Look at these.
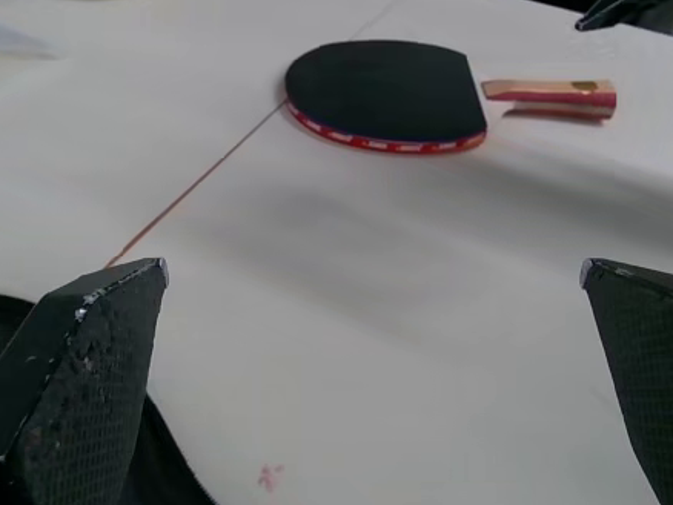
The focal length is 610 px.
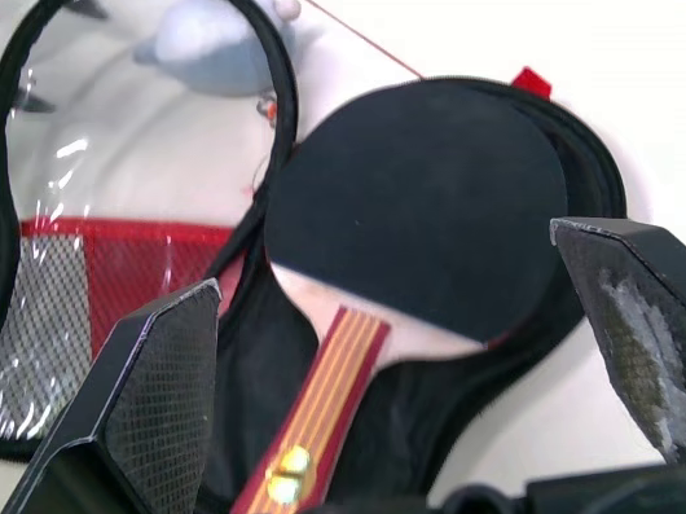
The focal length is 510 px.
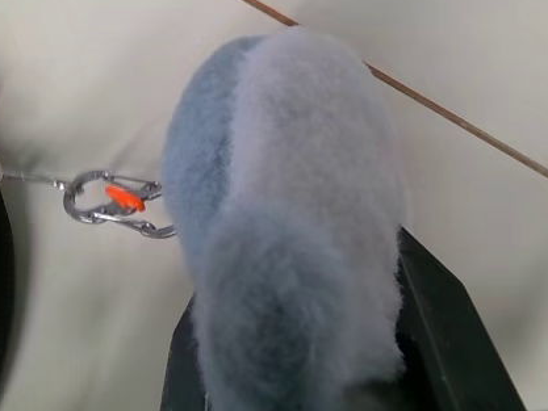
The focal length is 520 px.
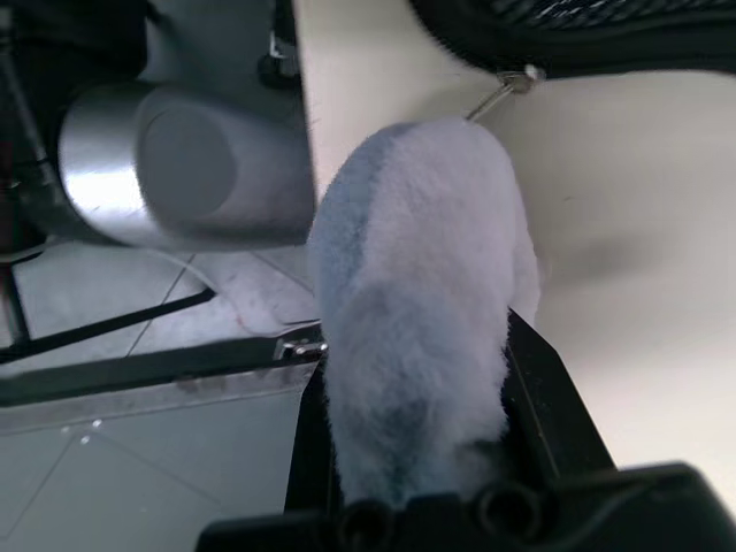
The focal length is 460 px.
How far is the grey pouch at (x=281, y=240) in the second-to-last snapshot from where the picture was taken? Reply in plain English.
Close to 6.0 centimeters.
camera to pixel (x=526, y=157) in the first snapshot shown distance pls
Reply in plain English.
It's roughly 42.3 centimeters from the lens.
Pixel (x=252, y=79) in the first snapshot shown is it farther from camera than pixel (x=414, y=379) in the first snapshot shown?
Yes
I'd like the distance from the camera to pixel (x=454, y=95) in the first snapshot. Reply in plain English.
Looks like 45.0 centimeters.
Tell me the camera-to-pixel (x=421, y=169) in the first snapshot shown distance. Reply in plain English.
Estimated at 40.0 centimeters.
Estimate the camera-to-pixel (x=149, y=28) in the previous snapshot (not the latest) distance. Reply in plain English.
It's 15.2 centimeters away.
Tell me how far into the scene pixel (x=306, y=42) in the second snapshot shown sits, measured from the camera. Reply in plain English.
Estimated at 32.5 centimeters.
